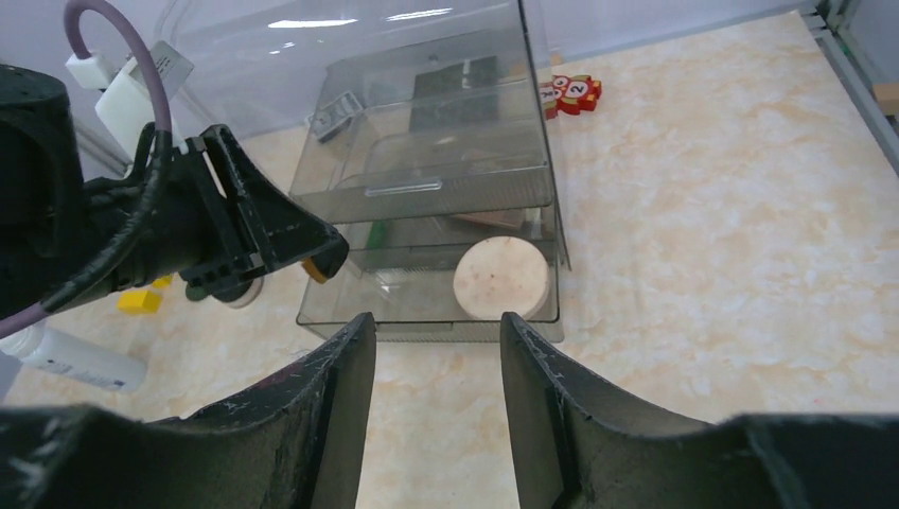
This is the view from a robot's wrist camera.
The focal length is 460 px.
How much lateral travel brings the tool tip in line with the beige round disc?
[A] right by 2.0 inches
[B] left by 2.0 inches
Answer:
[A]
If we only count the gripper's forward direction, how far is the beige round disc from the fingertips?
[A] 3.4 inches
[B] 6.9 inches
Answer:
[B]
